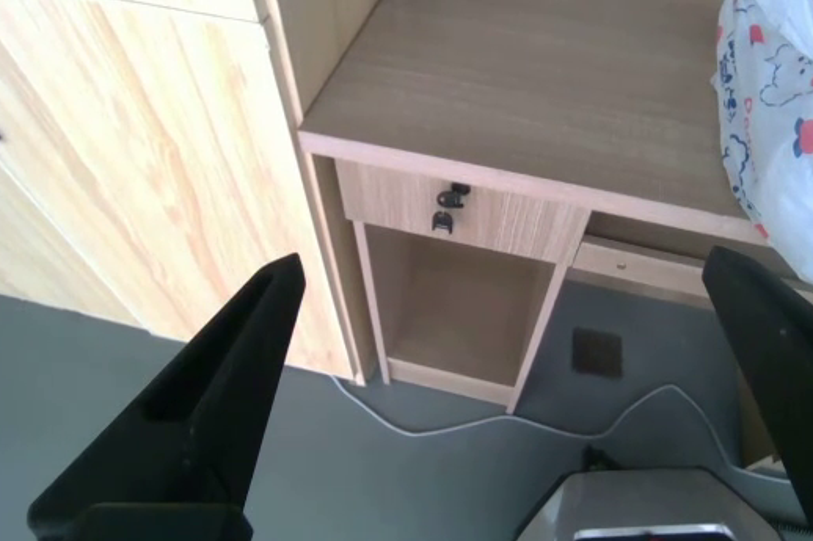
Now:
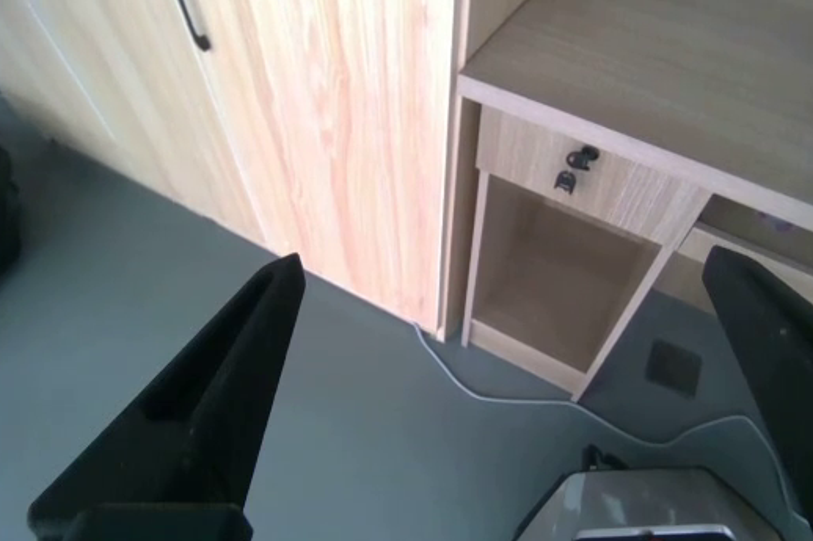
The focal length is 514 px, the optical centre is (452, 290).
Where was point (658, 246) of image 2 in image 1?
[552, 265]
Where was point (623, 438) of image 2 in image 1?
[564, 438]
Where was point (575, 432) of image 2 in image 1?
[516, 443]
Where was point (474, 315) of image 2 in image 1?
[389, 355]
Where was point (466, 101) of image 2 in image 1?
[316, 156]
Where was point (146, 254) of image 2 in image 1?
[4, 365]
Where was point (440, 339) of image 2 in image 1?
[360, 383]
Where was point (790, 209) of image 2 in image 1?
[669, 215]
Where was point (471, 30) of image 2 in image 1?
[299, 80]
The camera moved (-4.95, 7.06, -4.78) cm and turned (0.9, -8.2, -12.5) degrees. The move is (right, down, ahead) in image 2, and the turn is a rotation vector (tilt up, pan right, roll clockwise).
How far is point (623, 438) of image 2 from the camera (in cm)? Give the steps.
In image 1: (564, 438)
Lens distortion: small
Corrected for the turn = (564, 438) rotated by (-0.9, 8.2, 12.5) degrees = (606, 482)
Shift in y = 482 - 438 = 44 px
Pixels from centre = 482 - 290 = 192 px
Depth = (focal length × move down - pixels from centre × move ahead) / shift = (514 × 7.06 - 192 × (-4.78)) / 44 = (3628.84 - (-917.76)) / 44 = 4546.6 / 44 = 103.3 cm
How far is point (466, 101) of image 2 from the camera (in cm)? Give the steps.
In image 1: (316, 156)
Lens distortion: small
Corrected for the turn = (316, 156) rotated by (-0.9, 8.2, 12.5) degrees = (422, 150)
Shift in y = 150 - 101 = 49 px
Pixels from centre = 150 - 290 = -140 px
Depth = (focal length × move down - pixels from centre × move ahead) / shift = (514 × 7.06 - (-140) × (-4.78)) / 49 = (3628.84 - 669.2) / 49 = 2959.64 / 49 = 60.4 cm
